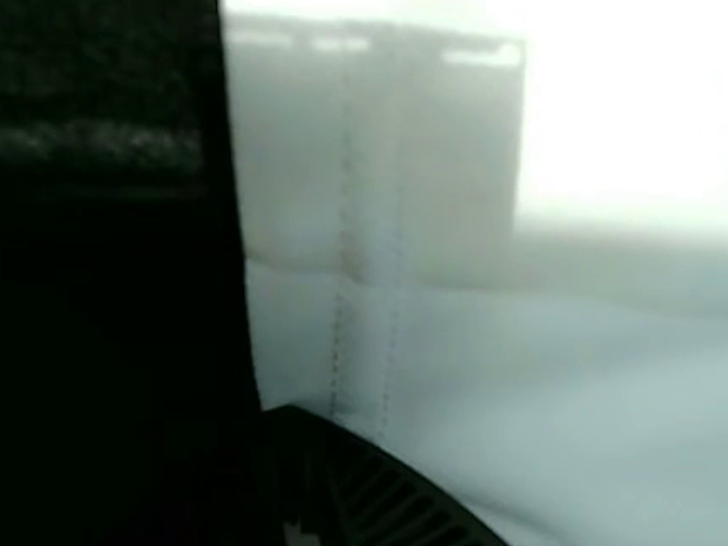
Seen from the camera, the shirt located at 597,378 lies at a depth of 14 centimeters.
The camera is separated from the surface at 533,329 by 14 centimeters.
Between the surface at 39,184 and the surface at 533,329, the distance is 8 centimeters.
